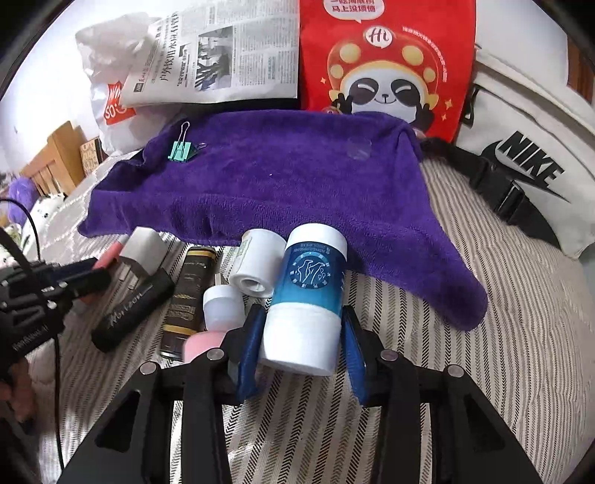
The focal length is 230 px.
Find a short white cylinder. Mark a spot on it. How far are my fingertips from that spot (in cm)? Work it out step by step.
Where the fingertips would meet: at (304, 316), depth ≈ 12.9 cm
Short white cylinder: at (255, 269), depth ≈ 11.8 cm
Ahead = object depth − fingertip depth = 11.8 − 12.9 = -1.1 cm
Right of the fingertips ≈ -2.6 cm
Down from the fingertips ≈ -2.8 cm
Straight-line distance = √(ahead² + right² + down²) = √((-1.1)² + (-2.6)² + (-2.8)²) = 4.0 cm
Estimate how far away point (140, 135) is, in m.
0.300
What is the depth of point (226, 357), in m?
0.074
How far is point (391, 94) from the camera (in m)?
0.225
